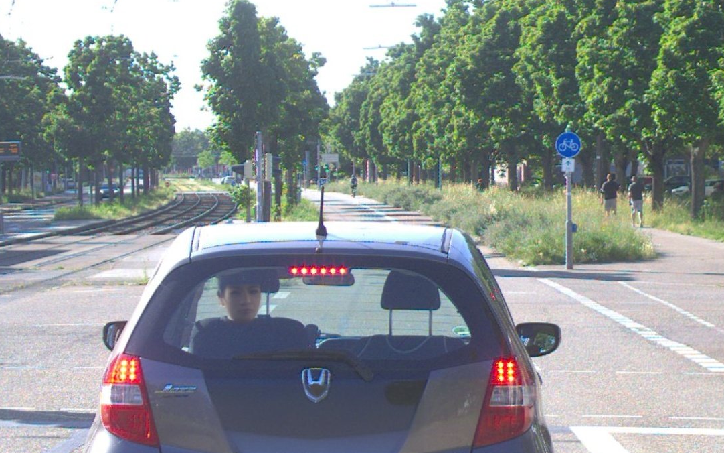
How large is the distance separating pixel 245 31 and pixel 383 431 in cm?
5155

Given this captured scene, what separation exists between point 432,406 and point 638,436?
30.3ft

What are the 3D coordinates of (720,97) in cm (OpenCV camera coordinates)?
(1060, -379, 6763)

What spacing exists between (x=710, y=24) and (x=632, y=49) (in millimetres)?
11621

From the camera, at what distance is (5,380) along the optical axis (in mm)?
21648

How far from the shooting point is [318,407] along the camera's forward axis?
25.2ft

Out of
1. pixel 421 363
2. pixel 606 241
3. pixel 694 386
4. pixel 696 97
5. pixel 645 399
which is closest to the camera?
pixel 421 363

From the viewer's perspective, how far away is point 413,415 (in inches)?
303

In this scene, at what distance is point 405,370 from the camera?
912cm

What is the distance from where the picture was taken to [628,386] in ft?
70.6

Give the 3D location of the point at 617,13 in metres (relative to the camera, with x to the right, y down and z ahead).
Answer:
(8.86, -7.33, 79.44)

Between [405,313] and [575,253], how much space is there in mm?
48643

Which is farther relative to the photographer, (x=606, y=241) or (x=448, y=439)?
(x=606, y=241)

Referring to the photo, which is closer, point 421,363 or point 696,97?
point 421,363

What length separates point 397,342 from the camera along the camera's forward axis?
915cm

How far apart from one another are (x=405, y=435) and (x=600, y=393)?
13.2m

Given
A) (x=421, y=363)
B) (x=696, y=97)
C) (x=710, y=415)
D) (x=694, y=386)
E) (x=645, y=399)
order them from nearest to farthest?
1. (x=421, y=363)
2. (x=710, y=415)
3. (x=645, y=399)
4. (x=694, y=386)
5. (x=696, y=97)

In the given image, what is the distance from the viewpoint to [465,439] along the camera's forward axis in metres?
7.65

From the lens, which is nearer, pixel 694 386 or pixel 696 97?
pixel 694 386

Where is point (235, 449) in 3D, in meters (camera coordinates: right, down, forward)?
(-0.42, 0.73, 7.63)

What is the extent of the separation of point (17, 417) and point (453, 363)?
9.20 m

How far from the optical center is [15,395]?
64.4ft

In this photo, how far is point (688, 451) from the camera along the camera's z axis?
15523mm
